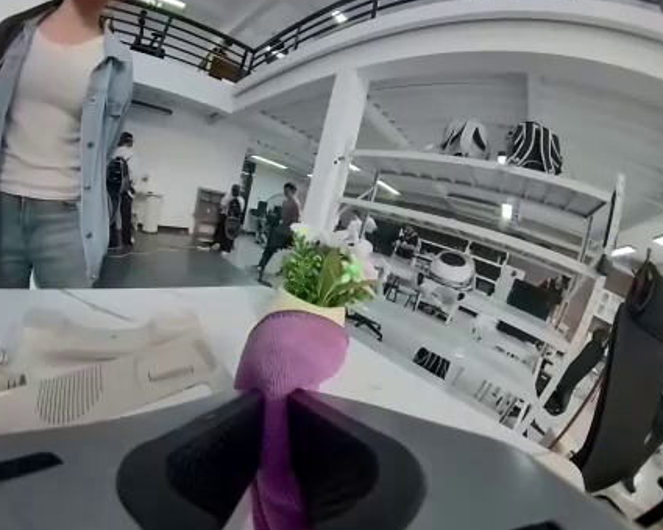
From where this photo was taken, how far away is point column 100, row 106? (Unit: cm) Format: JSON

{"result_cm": 30.8}

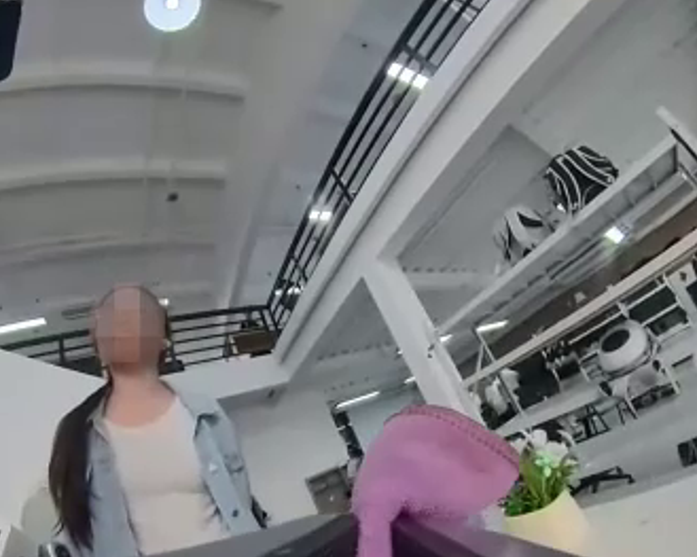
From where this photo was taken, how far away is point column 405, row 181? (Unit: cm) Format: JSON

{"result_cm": 232.0}

